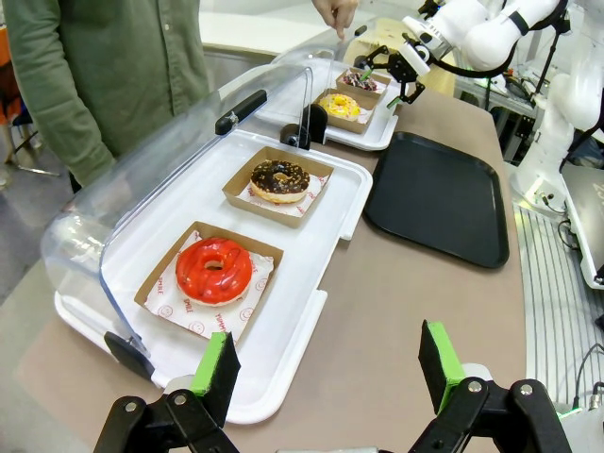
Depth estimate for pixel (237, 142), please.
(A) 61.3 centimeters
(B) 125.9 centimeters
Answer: A
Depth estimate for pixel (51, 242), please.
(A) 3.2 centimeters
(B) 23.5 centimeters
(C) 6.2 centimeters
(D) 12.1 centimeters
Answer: B
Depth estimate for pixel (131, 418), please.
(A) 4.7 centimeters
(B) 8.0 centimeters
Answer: B
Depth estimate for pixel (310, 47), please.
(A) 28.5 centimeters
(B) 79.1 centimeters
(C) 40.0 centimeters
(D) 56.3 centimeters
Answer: D
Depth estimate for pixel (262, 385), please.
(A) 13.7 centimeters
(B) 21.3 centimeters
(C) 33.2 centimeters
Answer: C
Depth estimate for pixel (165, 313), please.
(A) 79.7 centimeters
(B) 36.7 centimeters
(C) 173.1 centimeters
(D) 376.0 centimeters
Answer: B
